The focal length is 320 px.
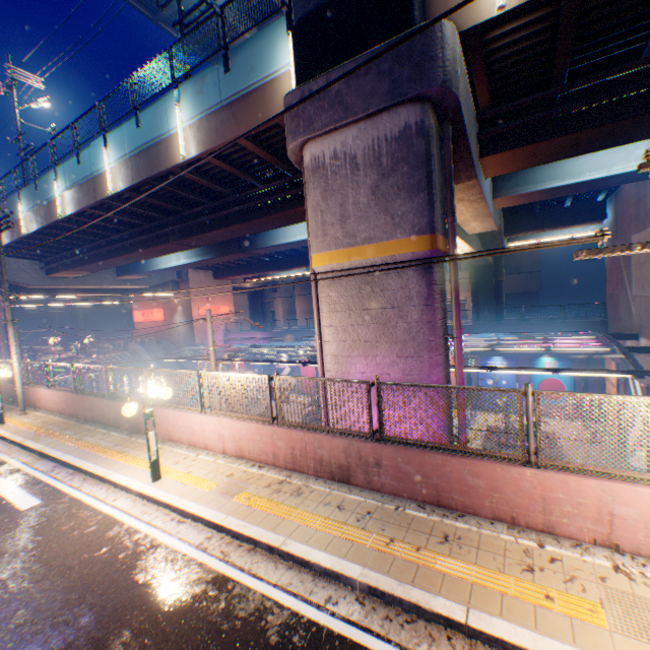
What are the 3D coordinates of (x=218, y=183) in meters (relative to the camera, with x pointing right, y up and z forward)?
(-4.65, 6.21, 14.24)

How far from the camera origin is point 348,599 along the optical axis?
4.38 metres

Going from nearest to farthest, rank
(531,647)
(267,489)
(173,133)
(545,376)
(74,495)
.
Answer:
(531,647) < (267,489) < (74,495) < (173,133) < (545,376)

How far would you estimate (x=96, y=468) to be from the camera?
27.7 feet

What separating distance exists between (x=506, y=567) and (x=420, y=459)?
1.83 m

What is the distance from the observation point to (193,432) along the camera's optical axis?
9.22m

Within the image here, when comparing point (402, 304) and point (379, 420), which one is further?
point (402, 304)

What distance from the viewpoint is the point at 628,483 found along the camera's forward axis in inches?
175

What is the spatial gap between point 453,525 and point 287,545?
2716 mm

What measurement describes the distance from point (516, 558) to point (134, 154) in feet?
55.8

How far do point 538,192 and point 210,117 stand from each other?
13470 mm

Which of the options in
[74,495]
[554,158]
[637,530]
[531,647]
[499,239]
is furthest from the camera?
[499,239]

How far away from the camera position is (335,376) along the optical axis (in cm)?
856

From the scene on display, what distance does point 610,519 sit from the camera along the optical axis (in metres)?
4.55

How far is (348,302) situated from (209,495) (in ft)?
17.4

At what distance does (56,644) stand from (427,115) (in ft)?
34.5

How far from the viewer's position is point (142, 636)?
4117mm

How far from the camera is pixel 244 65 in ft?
32.6

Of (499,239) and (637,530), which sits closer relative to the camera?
(637,530)

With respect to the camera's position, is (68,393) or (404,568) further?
(68,393)

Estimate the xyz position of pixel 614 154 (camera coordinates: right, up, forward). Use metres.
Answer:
(11.07, 6.49, 12.41)

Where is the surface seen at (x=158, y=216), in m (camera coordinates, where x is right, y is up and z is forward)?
(-8.87, 5.78, 17.36)

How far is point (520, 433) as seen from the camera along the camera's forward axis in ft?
16.4
